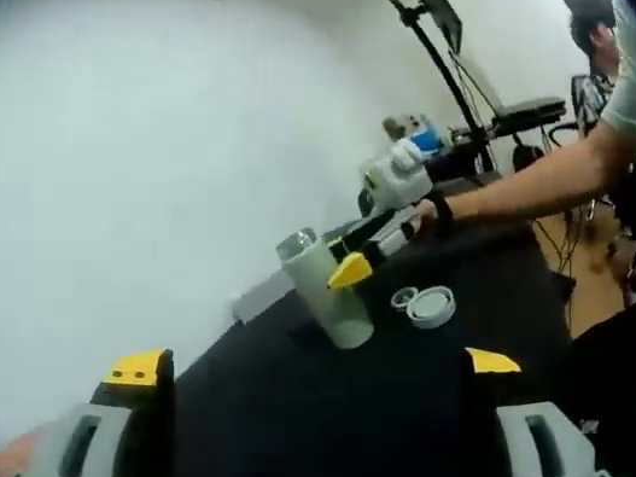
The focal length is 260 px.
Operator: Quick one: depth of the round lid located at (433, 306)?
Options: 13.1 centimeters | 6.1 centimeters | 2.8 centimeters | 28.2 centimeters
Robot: 28.2 centimeters
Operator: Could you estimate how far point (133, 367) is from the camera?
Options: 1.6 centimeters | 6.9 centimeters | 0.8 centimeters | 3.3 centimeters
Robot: 6.9 centimeters
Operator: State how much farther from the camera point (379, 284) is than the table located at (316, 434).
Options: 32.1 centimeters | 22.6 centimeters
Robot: 22.6 centimeters
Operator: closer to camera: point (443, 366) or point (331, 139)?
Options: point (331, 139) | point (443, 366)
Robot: point (443, 366)
